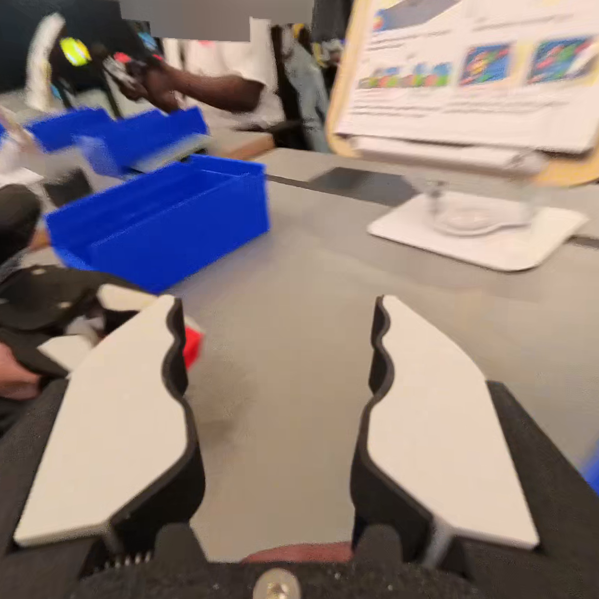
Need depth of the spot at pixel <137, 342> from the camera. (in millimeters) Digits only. 98
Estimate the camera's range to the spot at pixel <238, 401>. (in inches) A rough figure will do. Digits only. 14
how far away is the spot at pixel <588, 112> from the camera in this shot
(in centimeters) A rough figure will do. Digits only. 34
